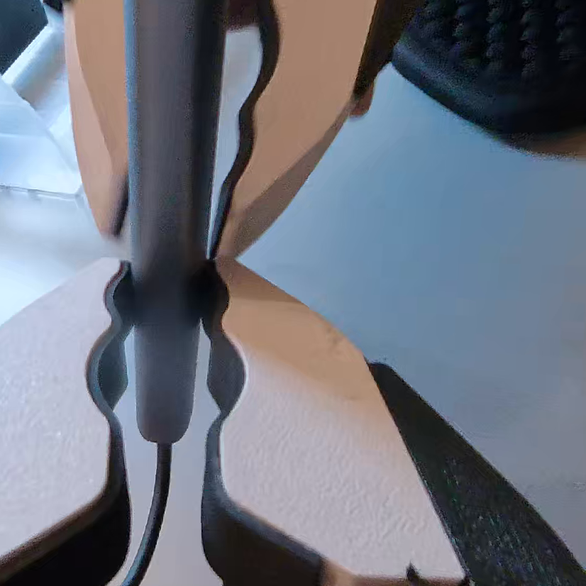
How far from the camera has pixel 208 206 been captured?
10.3 cm

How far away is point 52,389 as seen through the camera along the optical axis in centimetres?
8.3

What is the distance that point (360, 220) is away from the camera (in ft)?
1.00

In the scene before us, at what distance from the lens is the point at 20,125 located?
0.953 feet

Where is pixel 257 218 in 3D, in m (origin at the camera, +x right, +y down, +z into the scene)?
(-0.011, -0.020, 0.156)

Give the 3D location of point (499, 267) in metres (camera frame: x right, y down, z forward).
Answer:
(0.086, -0.011, 0.280)

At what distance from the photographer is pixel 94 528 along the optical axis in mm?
65

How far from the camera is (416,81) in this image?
0.35 m

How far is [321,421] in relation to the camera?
8.6cm

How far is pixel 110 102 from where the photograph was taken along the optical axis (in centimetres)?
13.4

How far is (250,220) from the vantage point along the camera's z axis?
15.4 centimetres
